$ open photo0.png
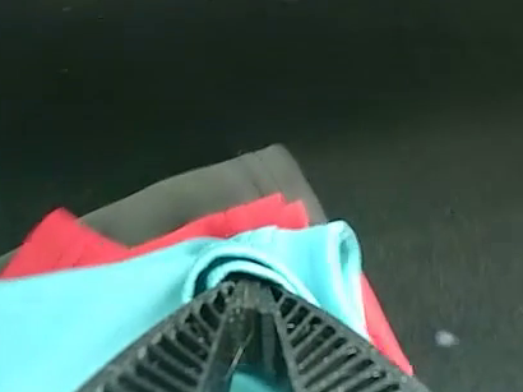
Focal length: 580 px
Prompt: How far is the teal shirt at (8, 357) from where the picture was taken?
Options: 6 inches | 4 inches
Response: 6 inches

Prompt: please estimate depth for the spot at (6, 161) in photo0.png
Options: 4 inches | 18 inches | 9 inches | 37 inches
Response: 9 inches

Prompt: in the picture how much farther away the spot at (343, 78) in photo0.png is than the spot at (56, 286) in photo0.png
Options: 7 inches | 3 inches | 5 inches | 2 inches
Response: 5 inches

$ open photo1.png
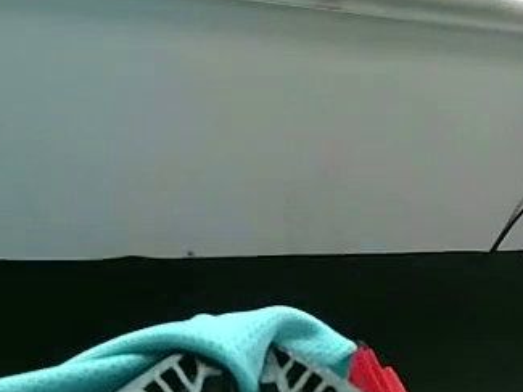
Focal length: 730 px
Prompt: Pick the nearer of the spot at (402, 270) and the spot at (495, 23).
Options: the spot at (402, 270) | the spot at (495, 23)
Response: the spot at (495, 23)

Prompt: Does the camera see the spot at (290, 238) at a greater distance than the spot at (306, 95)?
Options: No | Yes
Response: Yes

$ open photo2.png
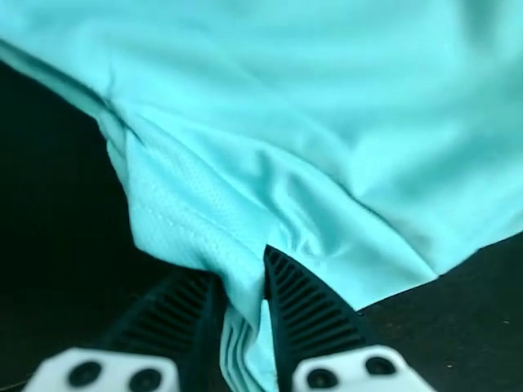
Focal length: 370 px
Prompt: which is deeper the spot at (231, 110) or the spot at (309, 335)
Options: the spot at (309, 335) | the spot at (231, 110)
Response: the spot at (231, 110)

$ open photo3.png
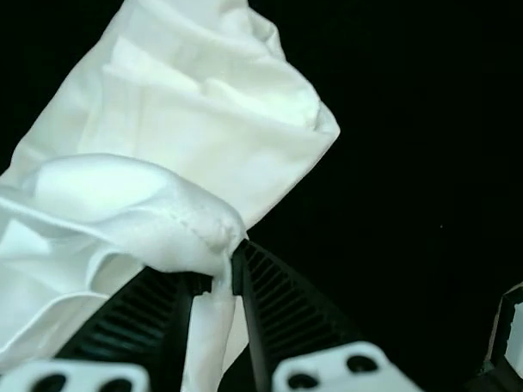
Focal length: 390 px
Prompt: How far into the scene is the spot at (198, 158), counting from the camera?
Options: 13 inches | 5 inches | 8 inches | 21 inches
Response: 8 inches

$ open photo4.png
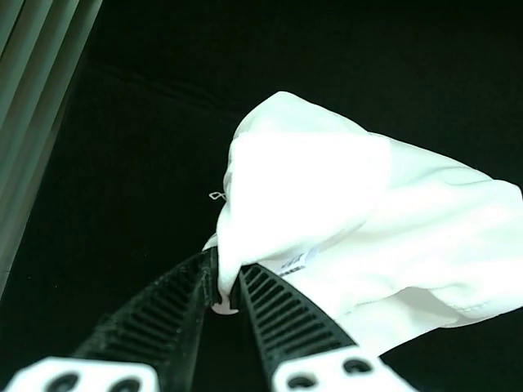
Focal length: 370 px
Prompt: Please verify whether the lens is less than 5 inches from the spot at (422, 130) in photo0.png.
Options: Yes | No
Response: No

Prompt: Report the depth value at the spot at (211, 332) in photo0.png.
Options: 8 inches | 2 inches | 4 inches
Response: 4 inches

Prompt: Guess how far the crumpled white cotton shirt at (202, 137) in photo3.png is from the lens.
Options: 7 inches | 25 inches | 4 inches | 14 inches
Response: 7 inches

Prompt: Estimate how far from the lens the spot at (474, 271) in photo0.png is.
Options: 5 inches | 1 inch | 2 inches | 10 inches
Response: 10 inches

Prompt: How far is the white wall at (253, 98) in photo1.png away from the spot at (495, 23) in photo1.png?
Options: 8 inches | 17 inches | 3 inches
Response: 8 inches

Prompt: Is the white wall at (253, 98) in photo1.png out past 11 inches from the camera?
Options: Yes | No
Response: Yes

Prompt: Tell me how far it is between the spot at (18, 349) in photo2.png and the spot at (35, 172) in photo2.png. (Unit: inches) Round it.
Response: 3 inches.

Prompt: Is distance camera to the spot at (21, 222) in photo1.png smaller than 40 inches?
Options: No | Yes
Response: Yes

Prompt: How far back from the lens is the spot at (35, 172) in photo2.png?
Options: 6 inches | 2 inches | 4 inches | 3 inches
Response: 6 inches

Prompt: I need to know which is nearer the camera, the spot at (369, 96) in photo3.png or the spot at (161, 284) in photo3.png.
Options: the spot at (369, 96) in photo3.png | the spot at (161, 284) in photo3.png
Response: the spot at (161, 284) in photo3.png

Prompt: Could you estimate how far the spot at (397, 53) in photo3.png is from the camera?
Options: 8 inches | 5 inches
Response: 8 inches

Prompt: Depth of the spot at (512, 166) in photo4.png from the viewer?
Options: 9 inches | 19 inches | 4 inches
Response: 9 inches

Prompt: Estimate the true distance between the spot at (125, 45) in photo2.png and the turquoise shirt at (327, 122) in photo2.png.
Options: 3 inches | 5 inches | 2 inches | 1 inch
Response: 3 inches

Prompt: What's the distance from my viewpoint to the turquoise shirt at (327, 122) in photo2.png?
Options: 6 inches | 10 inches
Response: 6 inches

